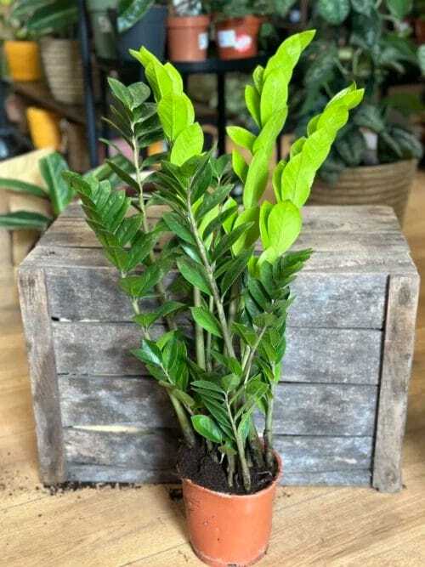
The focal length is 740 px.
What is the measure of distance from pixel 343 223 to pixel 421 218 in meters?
1.65

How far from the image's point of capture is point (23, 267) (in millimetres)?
1327

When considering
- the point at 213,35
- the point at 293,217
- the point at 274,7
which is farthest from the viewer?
the point at 213,35

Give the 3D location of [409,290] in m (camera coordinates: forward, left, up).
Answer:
(1.29, -0.34, -0.01)

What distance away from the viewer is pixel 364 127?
2.58m

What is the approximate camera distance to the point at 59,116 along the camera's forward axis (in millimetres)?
3740

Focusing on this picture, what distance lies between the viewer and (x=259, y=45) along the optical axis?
2656 millimetres

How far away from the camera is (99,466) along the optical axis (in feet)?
4.85

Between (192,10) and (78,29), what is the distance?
66cm

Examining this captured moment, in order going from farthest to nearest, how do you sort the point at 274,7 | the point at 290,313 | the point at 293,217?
the point at 274,7, the point at 290,313, the point at 293,217

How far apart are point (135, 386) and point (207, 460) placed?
223 millimetres

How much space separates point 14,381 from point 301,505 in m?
0.83

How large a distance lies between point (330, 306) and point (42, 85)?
2.88 meters

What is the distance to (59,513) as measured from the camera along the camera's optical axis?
4.62 feet

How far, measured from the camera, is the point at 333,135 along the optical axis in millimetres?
1078

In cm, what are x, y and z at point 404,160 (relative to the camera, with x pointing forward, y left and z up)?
(270, -69, 45)

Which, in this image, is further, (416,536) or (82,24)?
(82,24)

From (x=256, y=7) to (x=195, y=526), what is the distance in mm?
1755

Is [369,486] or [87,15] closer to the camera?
[369,486]

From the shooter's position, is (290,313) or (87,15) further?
(87,15)

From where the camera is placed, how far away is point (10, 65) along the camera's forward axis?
3846 millimetres

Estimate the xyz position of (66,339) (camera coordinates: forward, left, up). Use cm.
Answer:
(137, 27, -10)

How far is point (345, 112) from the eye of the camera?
106cm
